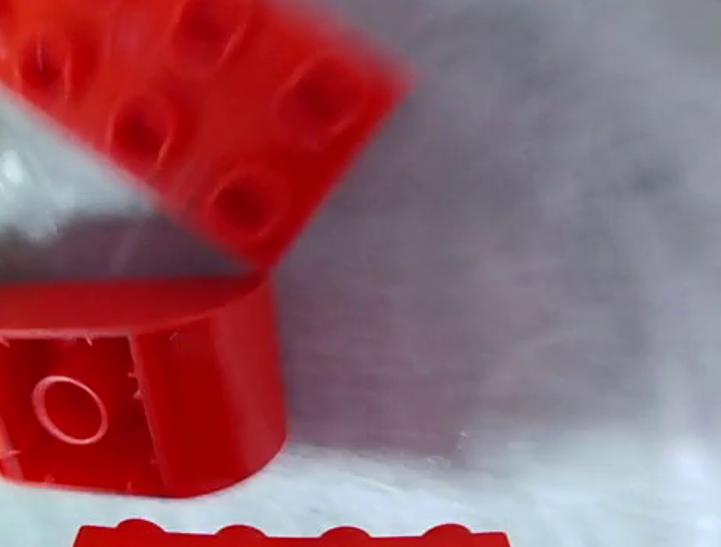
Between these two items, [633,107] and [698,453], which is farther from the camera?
[698,453]

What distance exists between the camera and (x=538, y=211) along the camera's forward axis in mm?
102

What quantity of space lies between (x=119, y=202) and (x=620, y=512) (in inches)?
4.58

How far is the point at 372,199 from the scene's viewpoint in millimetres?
103

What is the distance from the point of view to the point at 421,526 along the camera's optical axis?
12.6 centimetres

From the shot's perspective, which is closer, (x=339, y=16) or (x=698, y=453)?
(x=339, y=16)

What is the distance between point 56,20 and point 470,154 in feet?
0.209

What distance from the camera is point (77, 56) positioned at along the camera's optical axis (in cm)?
7.6

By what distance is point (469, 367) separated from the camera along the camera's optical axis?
0.369 ft

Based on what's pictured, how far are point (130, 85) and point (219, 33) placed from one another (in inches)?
0.53

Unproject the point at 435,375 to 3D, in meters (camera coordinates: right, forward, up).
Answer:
(0.013, 0.113, -0.018)

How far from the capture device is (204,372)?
0.308 ft

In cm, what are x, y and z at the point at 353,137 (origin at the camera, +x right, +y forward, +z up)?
(-0.1, 8.0, 1.7)

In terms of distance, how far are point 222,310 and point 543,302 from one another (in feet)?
0.173

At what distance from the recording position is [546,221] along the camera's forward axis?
0.336 feet

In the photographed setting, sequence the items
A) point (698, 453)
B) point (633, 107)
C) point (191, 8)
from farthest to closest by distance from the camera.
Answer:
point (698, 453), point (633, 107), point (191, 8)

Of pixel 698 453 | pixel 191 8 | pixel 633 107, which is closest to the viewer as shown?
pixel 191 8

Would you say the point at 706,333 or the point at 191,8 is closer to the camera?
the point at 191,8

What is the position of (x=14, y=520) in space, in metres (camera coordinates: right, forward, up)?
(-0.084, 0.136, -0.061)

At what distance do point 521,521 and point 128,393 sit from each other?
0.269 ft

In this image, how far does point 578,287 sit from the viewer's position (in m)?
0.106

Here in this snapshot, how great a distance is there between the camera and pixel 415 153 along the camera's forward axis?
0.100 m

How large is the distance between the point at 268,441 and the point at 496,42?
0.074m
